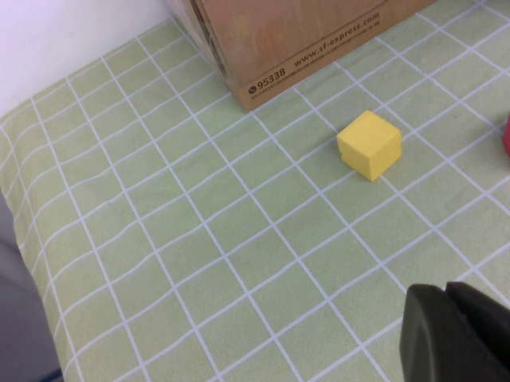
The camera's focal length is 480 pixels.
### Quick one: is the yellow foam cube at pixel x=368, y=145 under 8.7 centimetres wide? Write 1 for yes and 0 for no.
1

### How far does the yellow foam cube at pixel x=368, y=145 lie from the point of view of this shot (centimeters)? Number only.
38.0

